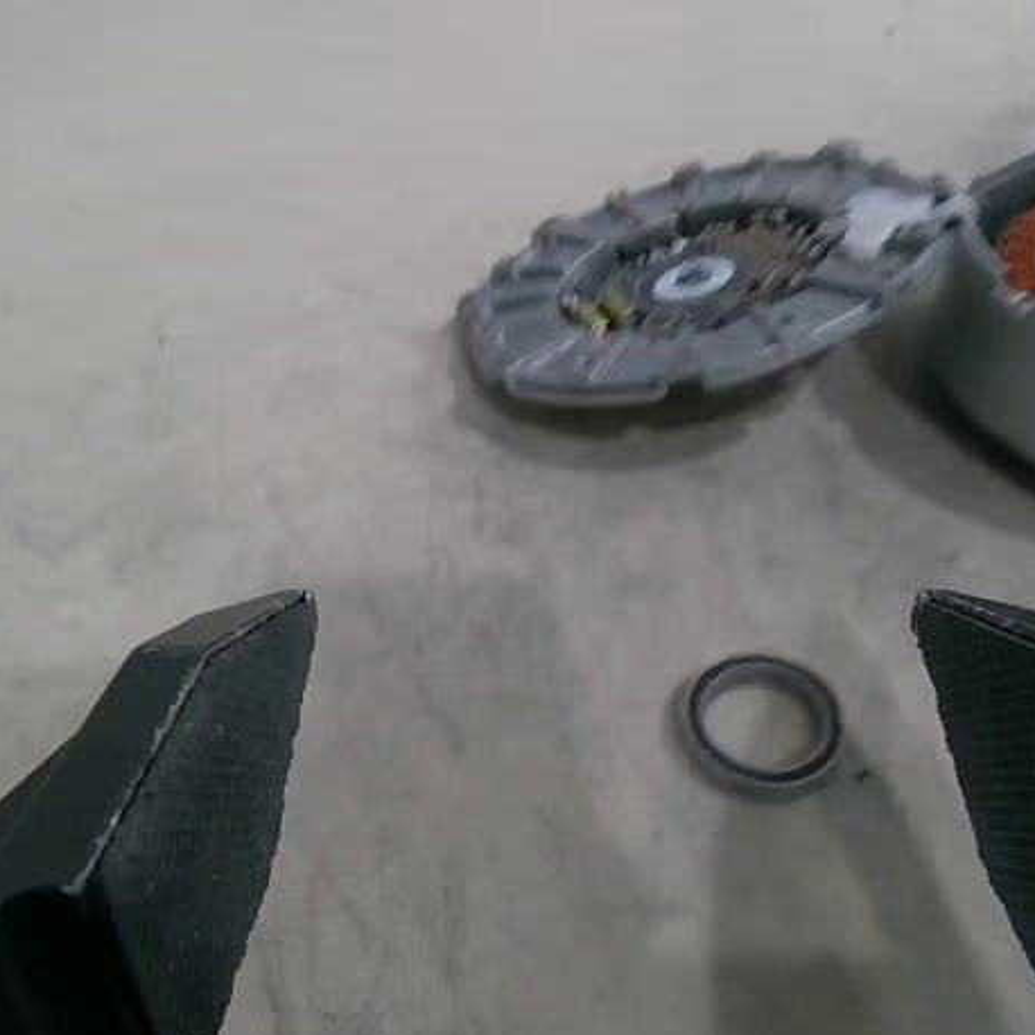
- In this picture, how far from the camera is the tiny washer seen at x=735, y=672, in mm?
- ~121 millimetres
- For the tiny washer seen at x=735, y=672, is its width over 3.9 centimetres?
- No
